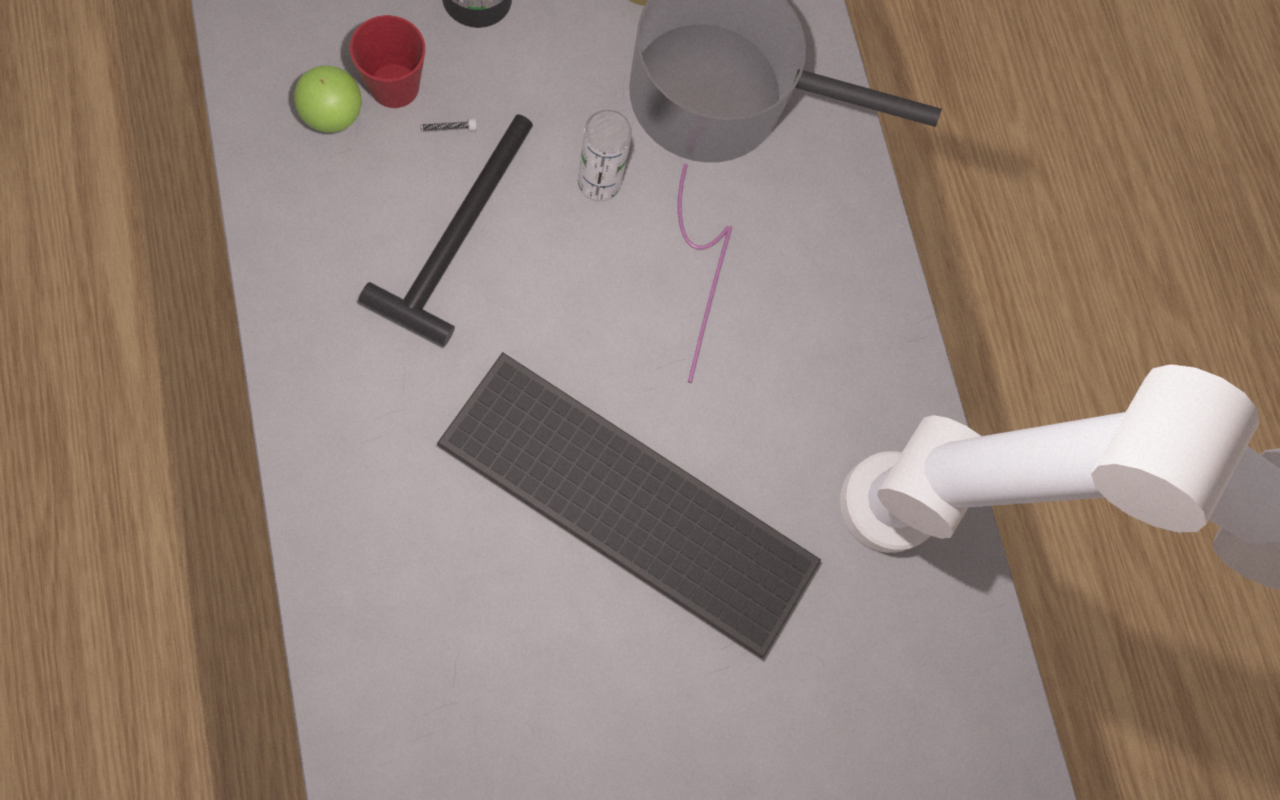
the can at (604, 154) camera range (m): 1.31
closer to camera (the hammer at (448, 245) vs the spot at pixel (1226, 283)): hammer at (448, 245)
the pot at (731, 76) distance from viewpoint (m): 1.49
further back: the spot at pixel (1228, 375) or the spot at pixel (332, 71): spot at pixel (1228, 375)
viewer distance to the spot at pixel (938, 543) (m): 1.37
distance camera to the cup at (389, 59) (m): 1.43
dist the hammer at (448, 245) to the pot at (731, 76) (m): 0.43
